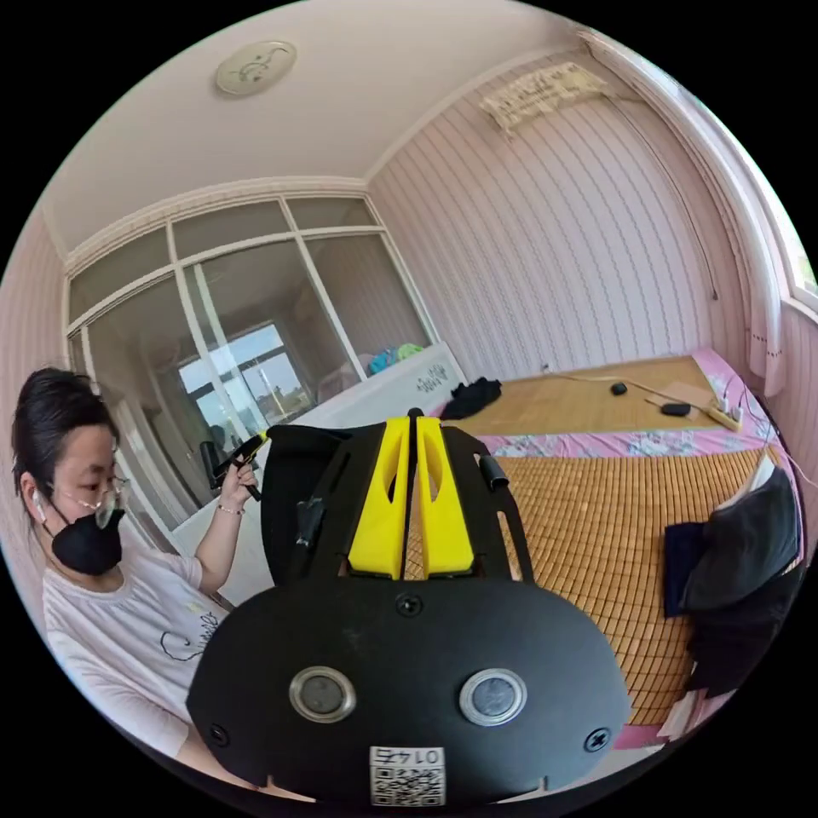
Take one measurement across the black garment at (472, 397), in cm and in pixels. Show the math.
Real span ≈ 45.4 cm
Opposite edges: (445, 406), (500, 389)
Span in the image = sqrt((500 - 445)^2 + (406 - 389)^2) = 58 px
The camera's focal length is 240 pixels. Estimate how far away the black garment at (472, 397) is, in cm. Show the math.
Depth = focal length * real span / span in the image = 240 * 45.4 / 58 = 187.9 cm
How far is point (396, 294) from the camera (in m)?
2.058
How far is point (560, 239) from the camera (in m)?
1.159
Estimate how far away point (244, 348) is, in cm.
135.0
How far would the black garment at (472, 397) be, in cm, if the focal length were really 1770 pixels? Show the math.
Depth = focal length * real span / span in the image = 1770 * 45.4 / 58 = 1385.5 cm
